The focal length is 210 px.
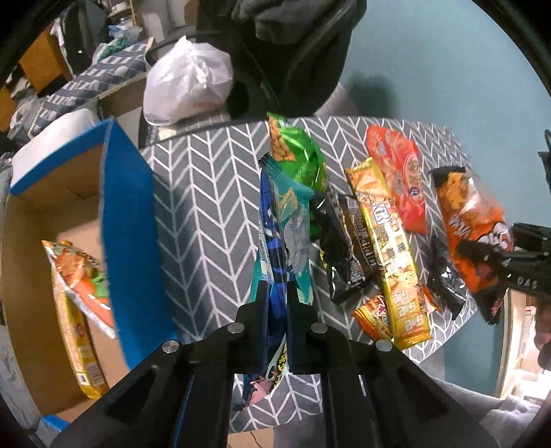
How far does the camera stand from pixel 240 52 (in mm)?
523

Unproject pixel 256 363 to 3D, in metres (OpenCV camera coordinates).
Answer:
(-0.006, 0.047, 0.066)

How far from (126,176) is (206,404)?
18.8 cm

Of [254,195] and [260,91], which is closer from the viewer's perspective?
[254,195]

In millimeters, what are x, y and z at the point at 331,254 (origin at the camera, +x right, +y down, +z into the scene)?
(52, 20, 185)

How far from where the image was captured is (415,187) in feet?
0.772

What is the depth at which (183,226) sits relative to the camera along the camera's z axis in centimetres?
22.4

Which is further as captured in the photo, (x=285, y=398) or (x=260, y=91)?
(x=260, y=91)

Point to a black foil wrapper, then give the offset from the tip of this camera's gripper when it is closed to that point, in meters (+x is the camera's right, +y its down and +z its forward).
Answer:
(344, 252), offset (0.064, -0.017, 0.052)

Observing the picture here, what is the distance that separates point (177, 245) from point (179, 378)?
18.1 cm

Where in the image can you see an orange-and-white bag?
(83,279)

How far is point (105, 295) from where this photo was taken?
0.139 metres

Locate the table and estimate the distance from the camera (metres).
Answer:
(207, 214), 0.230 metres

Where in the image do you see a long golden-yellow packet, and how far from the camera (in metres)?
(389, 248), 0.191 metres

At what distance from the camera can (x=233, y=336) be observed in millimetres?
73

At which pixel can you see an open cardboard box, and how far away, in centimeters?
[131,214], 15.7 centimeters

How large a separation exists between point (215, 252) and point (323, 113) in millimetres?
1004

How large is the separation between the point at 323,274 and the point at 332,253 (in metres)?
0.048

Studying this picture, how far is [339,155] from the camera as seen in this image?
269 mm

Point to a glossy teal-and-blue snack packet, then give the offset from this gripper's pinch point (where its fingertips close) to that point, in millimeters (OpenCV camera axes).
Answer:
(288, 238), offset (9, -31, 4)

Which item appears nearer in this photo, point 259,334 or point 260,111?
point 259,334

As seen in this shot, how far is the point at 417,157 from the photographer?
22.9cm

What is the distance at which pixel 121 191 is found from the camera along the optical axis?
0.140 metres
